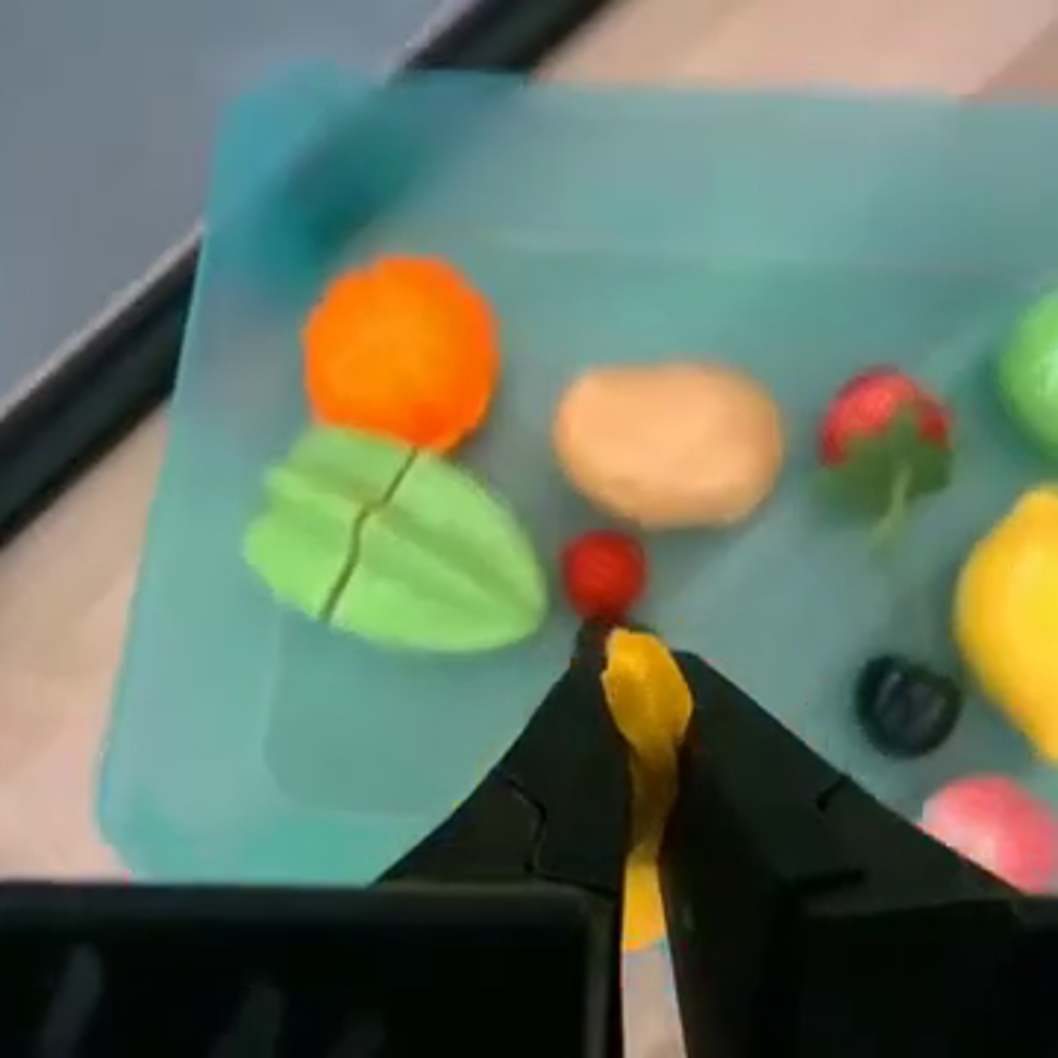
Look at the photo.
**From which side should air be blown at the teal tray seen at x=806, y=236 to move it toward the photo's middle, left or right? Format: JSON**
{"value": "right"}

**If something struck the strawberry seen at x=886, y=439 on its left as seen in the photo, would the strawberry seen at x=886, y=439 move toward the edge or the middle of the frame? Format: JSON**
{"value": "the edge"}

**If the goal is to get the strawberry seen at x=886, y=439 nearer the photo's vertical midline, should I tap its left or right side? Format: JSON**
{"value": "right"}

